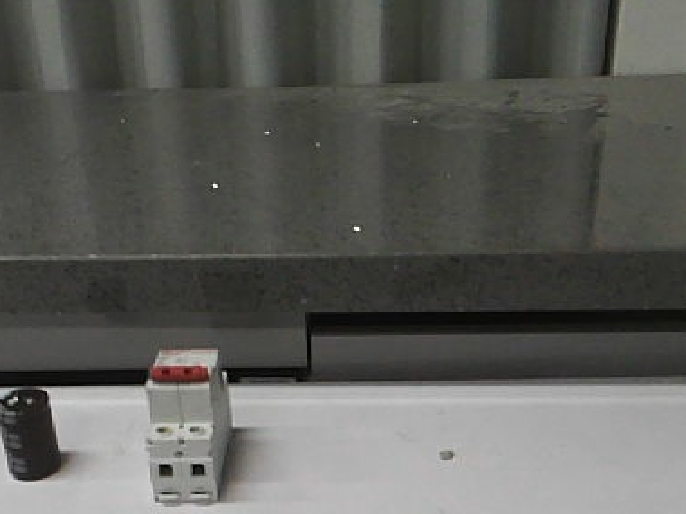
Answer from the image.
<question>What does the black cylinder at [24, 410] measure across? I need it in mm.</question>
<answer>About 27 mm.</answer>
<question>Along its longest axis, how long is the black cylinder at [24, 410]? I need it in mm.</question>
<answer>About 52 mm.</answer>
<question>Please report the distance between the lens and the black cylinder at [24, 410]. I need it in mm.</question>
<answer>About 498 mm.</answer>
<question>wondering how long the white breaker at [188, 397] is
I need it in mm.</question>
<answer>About 84 mm.</answer>
